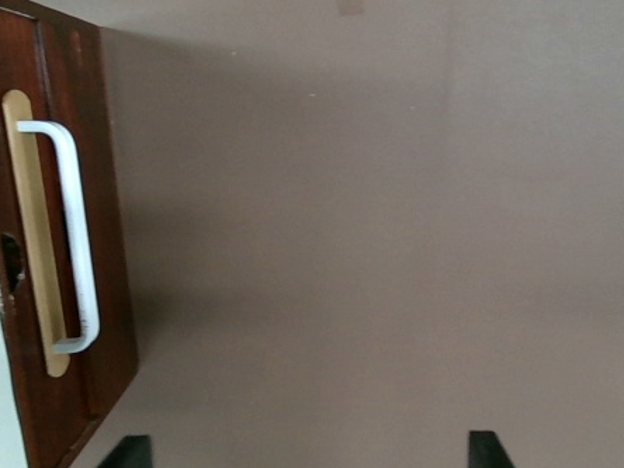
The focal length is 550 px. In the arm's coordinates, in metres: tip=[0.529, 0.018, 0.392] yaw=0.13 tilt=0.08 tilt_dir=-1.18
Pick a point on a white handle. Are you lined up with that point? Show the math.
White handle: pixel (66, 151)
Going straight down, the gripper lands at: (324, 200)
Offset right in the image ~ -0.174 m
Offset up in the image ~ 0.063 m
Image right, in the arm's axes = (cos(yaw), sin(yaw)) = (cos(0.13), sin(0.13)) = (0.992, 0.130)
Image up, in the arm's axes = (-sin(yaw), cos(yaw)) = (-0.130, 0.992)
Move = offset right * image right + offset up * image up = -0.174 * (0.992, 0.130) + 0.063 * (-0.130, 0.992) = (-0.181, 0.040) m
Goal = tip + move = (0.529, 0.018) + (-0.181, 0.040) = (0.348, 0.058) m
Distance to move = sqrt((-0.181)**2 + 0.040**2) = 0.185 m
Lined up (within 0.02 m)? 0.185 >= 0.02, so no
